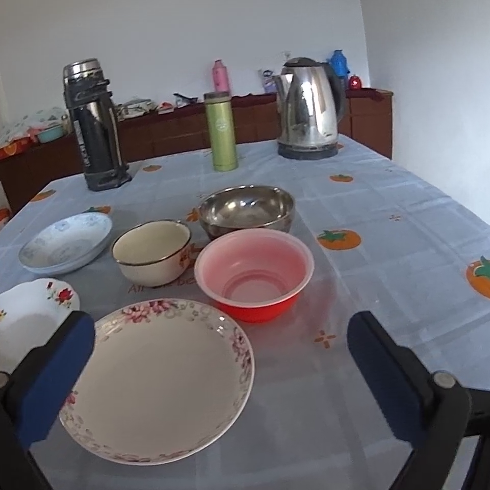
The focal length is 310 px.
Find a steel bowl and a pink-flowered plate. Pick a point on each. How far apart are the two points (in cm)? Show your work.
Steel bowl: at (243, 207), depth ≈ 44.7 cm
Pink-flowered plate: at (167, 377), depth ≈ 25.3 cm
Gap across the image ≈ 18.1 cm
Depth gap = 44.7 − 25.3 = 19.4 cm
Total distance = √(gap across the image² + depth gap²) = √(18.1² + 19.4²) = 26.5 cm
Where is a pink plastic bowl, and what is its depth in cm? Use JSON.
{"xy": [255, 274], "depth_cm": 36.1}
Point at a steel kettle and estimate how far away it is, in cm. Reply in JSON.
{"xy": [309, 87], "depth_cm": 67.3}
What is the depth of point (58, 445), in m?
0.194
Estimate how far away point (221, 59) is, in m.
2.453
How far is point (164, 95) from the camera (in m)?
2.586
